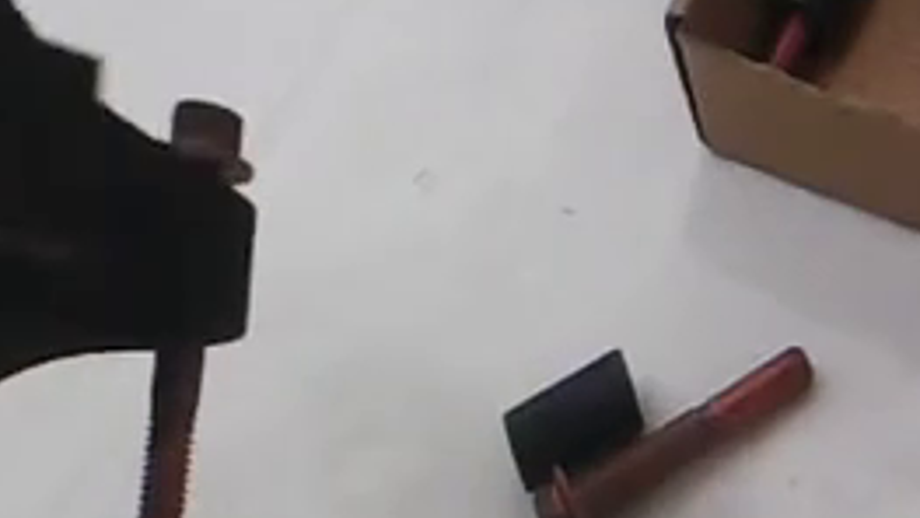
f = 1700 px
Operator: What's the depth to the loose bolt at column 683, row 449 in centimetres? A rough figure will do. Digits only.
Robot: 37
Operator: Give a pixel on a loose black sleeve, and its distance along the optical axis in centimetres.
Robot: column 571, row 418, 37 centimeters
